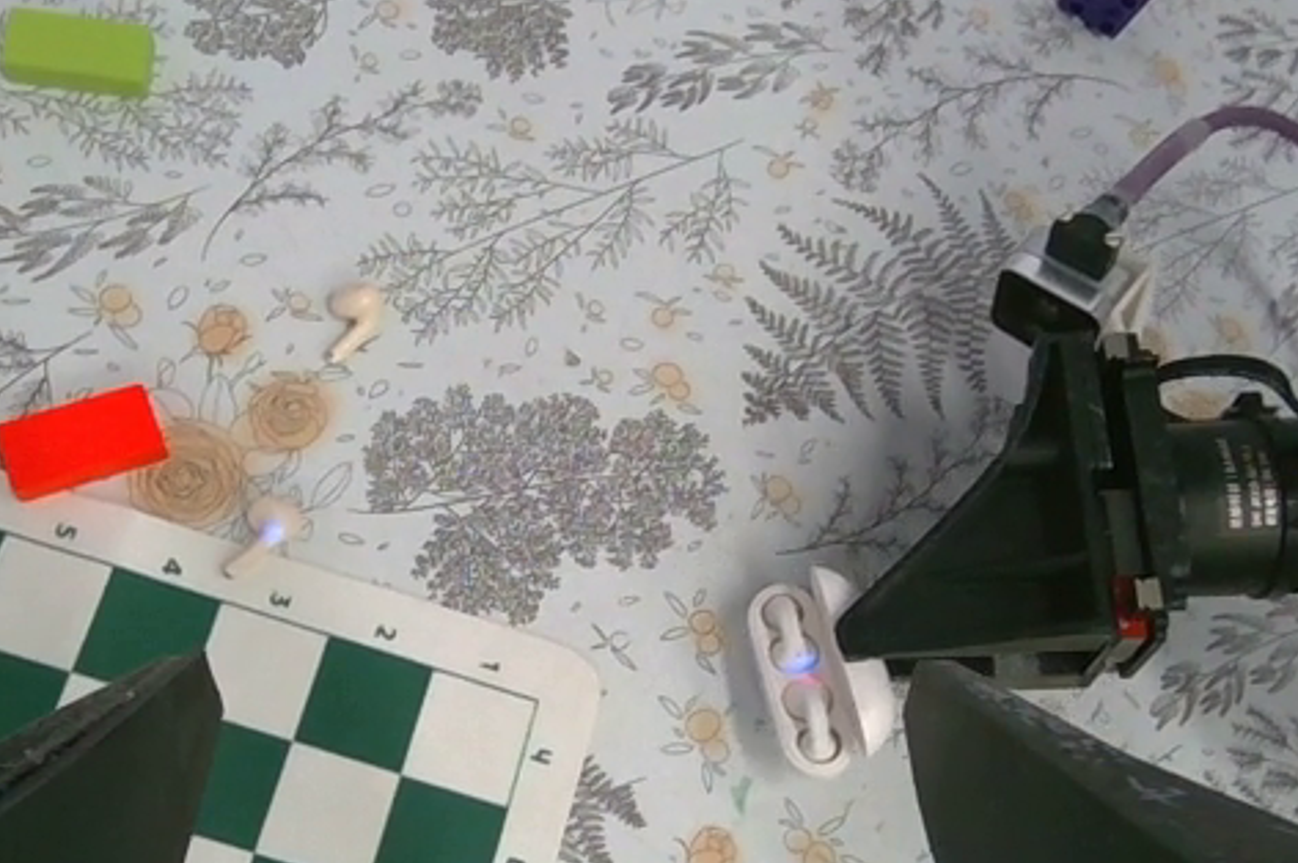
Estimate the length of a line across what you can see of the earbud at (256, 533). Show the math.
Physical size ≈ 3.1 cm
Edges: (224, 566), (290, 500)
Apparent size = √((290 - 224)² + (566 - 500)²) = 93 px
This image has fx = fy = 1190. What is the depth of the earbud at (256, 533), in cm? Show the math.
Depth = focal length · physical size / apparent size = 1190 · 3.1 / 93 = 39.7 cm
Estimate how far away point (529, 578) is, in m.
0.419
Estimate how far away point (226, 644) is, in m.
0.392
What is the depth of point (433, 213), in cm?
45.2
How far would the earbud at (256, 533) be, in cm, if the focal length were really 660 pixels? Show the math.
Depth = focal length · physical size / apparent size = 660 · 3.1 / 93 = 22.0 cm
